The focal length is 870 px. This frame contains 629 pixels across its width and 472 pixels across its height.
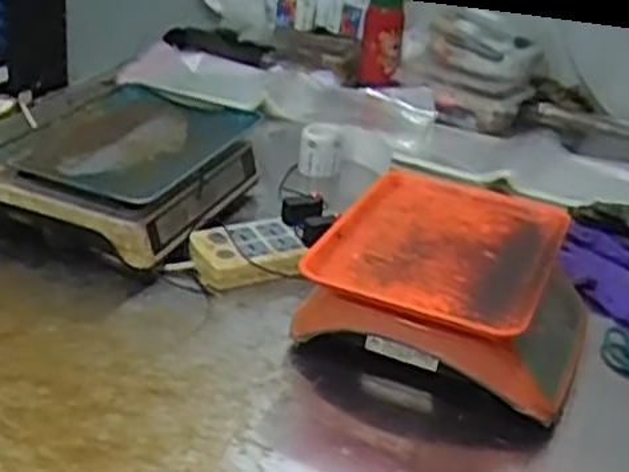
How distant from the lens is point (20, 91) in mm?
2073

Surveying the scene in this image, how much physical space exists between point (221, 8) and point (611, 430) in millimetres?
1433

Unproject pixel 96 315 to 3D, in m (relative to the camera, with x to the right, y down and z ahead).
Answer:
(-0.248, 0.090, 0.985)

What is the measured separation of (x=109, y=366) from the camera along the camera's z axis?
35.53 inches

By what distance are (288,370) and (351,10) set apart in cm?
103.3

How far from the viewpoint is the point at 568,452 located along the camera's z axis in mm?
850

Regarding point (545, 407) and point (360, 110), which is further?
point (360, 110)

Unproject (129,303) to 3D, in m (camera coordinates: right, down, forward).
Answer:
(-0.215, 0.078, 1.009)

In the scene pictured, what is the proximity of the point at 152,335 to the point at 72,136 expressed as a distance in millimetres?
349

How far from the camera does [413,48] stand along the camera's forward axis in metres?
1.673

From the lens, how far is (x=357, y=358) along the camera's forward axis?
36.78 inches

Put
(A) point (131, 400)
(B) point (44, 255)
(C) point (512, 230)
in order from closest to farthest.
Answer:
(A) point (131, 400) → (C) point (512, 230) → (B) point (44, 255)

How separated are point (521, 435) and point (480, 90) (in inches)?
33.50

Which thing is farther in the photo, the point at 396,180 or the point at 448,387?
the point at 396,180

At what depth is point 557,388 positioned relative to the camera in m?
0.892

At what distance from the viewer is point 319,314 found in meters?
0.946

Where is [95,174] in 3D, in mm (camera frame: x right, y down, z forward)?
(-276, -78, 1090)

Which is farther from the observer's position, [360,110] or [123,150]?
[360,110]

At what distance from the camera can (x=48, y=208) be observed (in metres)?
1.053

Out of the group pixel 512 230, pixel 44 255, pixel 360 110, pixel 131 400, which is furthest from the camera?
pixel 360 110

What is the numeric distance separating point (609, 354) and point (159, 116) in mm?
703

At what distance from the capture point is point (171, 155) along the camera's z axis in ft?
3.745

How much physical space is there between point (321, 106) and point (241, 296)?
825 mm
